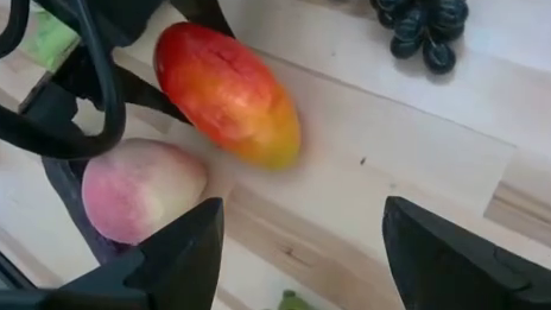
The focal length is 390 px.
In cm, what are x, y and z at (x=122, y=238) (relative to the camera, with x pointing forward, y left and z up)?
(25.5, 10.1, -5.5)

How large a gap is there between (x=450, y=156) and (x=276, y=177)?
0.113 m

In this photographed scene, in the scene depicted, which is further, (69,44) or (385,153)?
(69,44)

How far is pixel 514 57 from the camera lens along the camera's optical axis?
0.719ft

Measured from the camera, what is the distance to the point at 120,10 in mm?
167

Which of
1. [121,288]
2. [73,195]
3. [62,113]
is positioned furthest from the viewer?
[73,195]

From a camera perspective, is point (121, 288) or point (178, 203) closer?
point (121, 288)

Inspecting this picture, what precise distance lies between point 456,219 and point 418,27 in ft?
0.364

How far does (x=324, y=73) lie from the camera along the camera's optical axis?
26.4cm

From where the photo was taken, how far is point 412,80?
9.48 inches

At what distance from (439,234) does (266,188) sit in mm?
199

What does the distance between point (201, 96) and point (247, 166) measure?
0.239 ft

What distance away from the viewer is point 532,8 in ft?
0.714

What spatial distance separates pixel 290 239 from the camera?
0.867 feet

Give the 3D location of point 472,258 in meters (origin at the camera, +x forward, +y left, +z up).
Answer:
(0.070, -0.035, -0.018)

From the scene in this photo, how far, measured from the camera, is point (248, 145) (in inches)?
9.10

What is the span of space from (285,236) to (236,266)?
0.144ft

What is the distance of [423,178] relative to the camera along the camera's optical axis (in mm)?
234

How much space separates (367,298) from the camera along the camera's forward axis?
0.791 ft

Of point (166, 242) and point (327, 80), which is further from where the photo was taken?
point (327, 80)

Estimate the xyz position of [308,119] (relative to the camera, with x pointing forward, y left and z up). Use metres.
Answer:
(0.266, -0.022, 0.025)

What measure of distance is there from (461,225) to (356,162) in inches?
2.78

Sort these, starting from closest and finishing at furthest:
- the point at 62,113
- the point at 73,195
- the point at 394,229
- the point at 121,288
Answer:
the point at 121,288 < the point at 394,229 < the point at 62,113 < the point at 73,195
